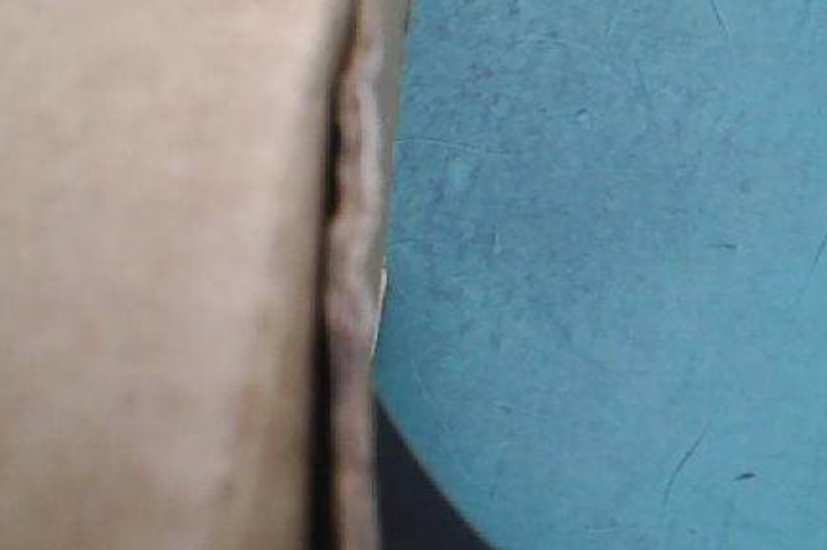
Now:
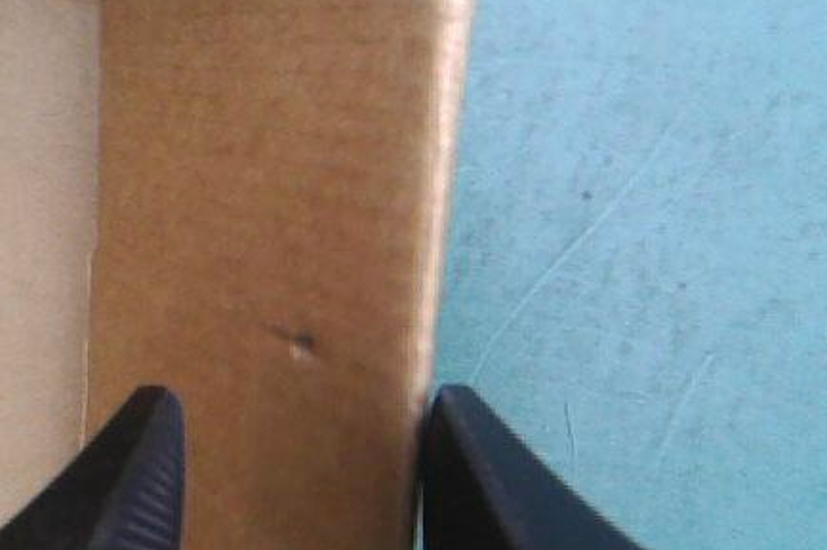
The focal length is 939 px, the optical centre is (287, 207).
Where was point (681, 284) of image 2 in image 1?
out of view
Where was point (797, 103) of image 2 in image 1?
out of view
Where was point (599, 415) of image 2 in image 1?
[744, 7]
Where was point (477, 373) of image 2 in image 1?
out of view
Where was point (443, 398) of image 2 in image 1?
on the gripper
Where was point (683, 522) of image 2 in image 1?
out of view
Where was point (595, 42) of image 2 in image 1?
out of view
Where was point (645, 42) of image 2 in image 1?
out of view
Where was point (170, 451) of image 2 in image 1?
on the gripper
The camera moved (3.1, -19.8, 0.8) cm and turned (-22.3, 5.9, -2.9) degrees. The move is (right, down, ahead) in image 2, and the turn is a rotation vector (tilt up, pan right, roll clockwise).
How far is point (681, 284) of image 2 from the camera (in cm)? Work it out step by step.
Same point in image 1: out of view, so can't triangulate
Estimated depth ≈ 22.4 cm
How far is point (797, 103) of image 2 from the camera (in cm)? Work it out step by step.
Same point in image 1: out of view, so can't triangulate
Estimated depth ≈ 22.0 cm
